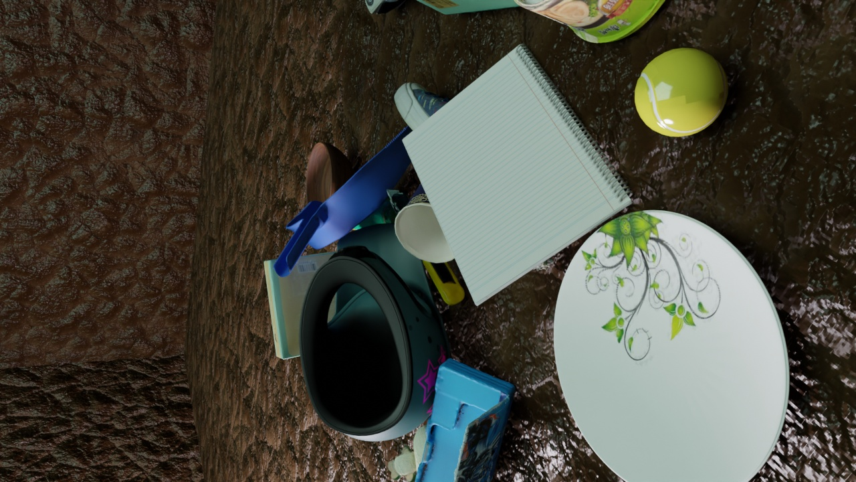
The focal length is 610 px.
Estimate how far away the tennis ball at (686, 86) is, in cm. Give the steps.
Edges: (634, 92), (728, 92)
Actual span parallel to the image plane ≈ 7.1 cm
Span in the image = 728 − 634 = 94 px
Distance from the camera = focal length × actual span / span in the image = 610 × 7.1 / 94 = 46.1 cm
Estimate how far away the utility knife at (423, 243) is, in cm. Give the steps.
Edges: (409, 201), (454, 305)
Actual span parallel to the image plane ≈ 14.6 cm
Span in the image = √((454 − 409)² + (305 − 201)²) = 113 px
Distance from the camera = focal length × actual span / span in the image = 610 × 14.6 / 113 = 78.8 cm
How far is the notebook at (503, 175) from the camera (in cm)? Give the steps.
Edges: (451, 99), (555, 254)
Actual span parallel to the image plane ≈ 19.4 cm
Span in the image = √((555 − 451)² + (254 − 99)²) = 187 px
Distance from the camera = focal length × actual span / span in the image = 610 × 19.4 / 187 = 63.3 cm
